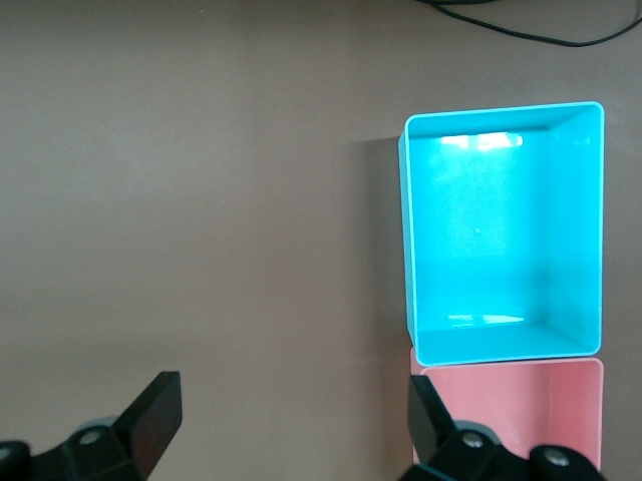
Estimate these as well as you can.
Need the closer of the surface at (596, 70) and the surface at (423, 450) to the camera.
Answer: the surface at (423, 450)
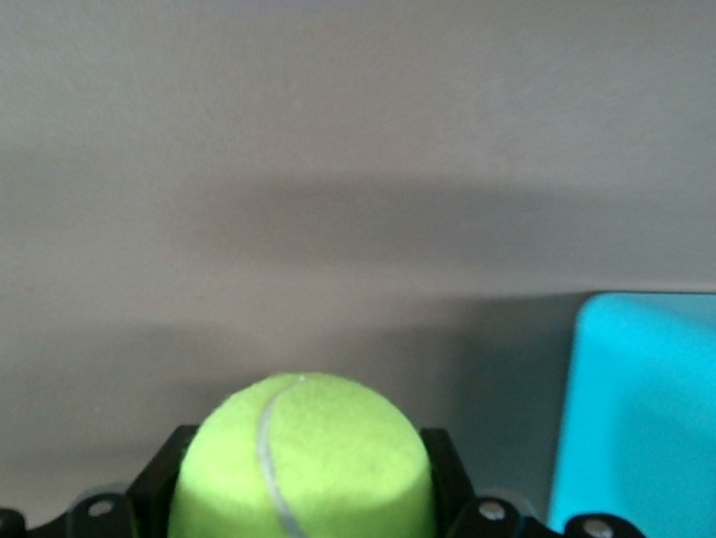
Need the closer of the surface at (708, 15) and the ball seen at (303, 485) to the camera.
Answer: the ball seen at (303, 485)
